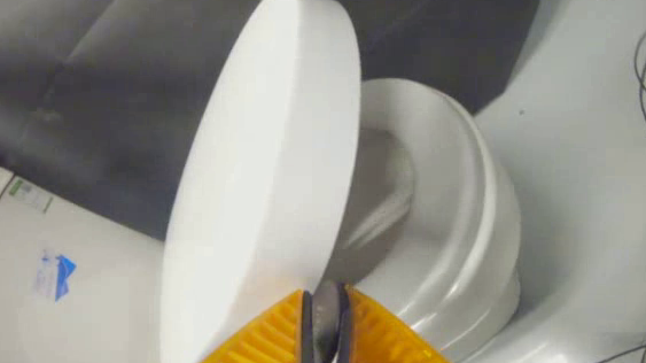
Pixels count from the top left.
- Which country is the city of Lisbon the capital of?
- Portugal
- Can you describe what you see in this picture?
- My orange gripper fingers are in front of a white object that looks like a toilet with its lid raised, with a dark grey surface behind it.
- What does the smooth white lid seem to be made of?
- Probably plastic
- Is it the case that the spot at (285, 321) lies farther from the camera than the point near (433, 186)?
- Nope
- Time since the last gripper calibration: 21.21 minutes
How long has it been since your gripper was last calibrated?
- 21.21 minutes
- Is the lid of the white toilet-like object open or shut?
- The lid is open.
